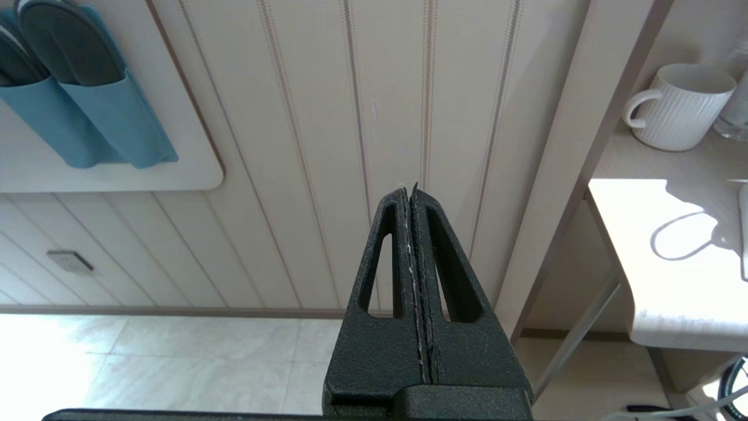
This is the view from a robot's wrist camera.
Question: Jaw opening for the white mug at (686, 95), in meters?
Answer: 0.090 m

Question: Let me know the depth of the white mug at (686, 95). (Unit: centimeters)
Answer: 45.8 cm

